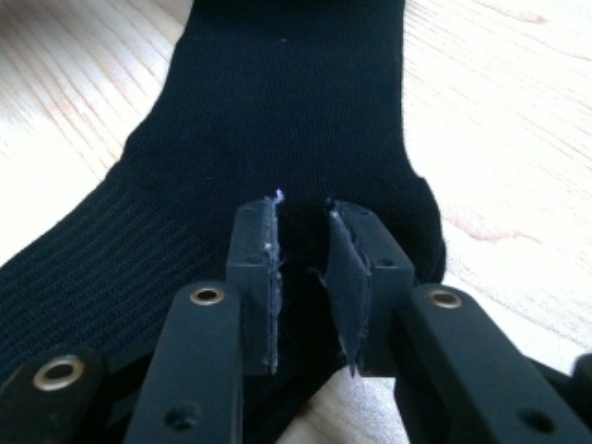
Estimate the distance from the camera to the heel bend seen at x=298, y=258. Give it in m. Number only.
0.102

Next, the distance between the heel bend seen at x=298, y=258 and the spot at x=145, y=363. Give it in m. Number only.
0.048

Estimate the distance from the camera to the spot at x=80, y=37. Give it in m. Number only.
0.157

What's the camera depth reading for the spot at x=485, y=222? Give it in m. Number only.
0.125

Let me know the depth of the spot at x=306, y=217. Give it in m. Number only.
0.109

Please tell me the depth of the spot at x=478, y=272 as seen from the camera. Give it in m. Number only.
0.117

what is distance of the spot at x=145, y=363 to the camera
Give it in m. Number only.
0.064

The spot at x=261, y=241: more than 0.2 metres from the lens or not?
no

